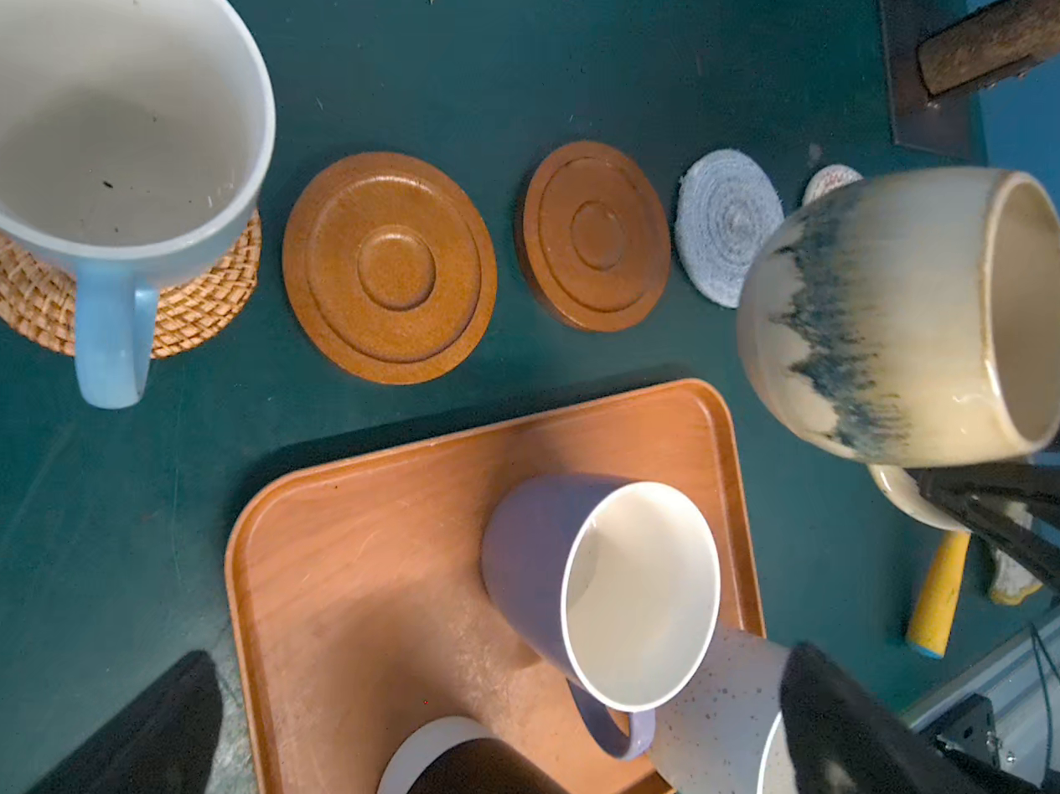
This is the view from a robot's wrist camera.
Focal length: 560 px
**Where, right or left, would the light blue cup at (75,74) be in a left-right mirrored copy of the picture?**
right

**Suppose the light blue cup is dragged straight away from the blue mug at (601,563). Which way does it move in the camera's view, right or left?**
left

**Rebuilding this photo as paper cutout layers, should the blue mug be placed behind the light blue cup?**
yes

